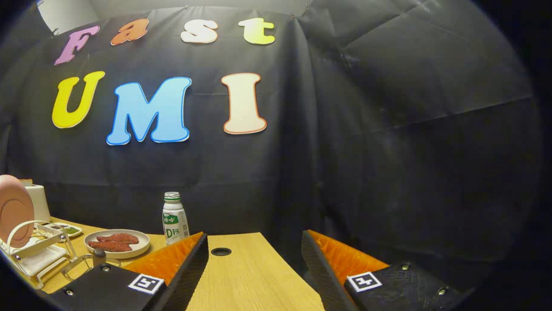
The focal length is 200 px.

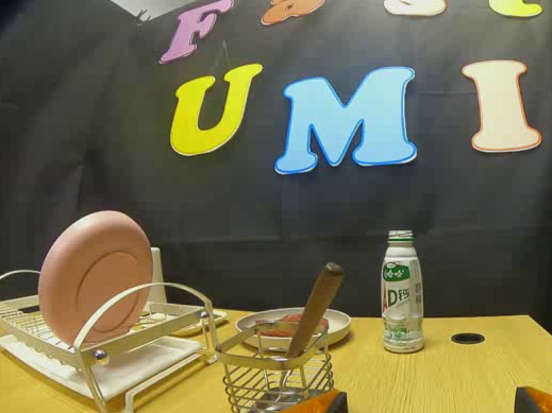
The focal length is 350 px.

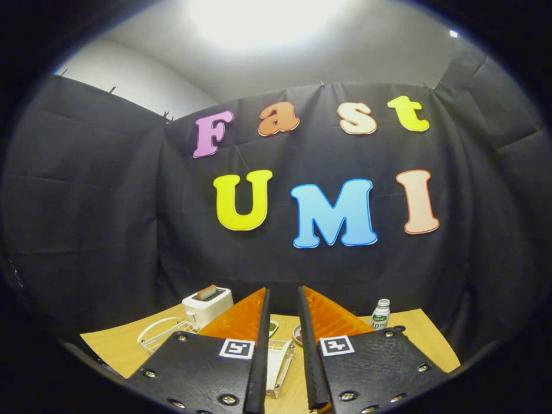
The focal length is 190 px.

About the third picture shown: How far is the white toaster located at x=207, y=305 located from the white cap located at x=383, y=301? 579 mm.
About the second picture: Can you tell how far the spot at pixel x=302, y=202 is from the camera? 827 mm.
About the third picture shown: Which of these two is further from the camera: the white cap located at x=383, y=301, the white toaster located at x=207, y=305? The white toaster.
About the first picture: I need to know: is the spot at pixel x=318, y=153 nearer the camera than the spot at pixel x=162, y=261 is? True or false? False.
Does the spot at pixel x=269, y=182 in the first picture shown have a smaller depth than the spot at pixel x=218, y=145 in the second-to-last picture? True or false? True.
